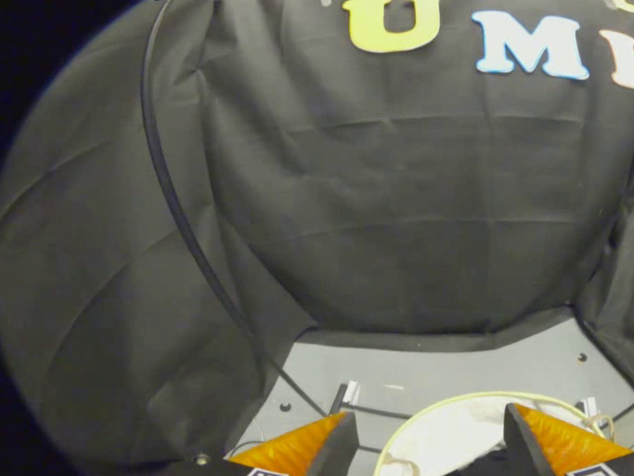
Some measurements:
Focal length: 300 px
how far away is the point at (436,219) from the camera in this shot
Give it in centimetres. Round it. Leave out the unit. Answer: 82
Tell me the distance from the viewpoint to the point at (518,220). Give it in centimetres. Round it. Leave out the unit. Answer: 73
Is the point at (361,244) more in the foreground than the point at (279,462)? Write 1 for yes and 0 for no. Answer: 0
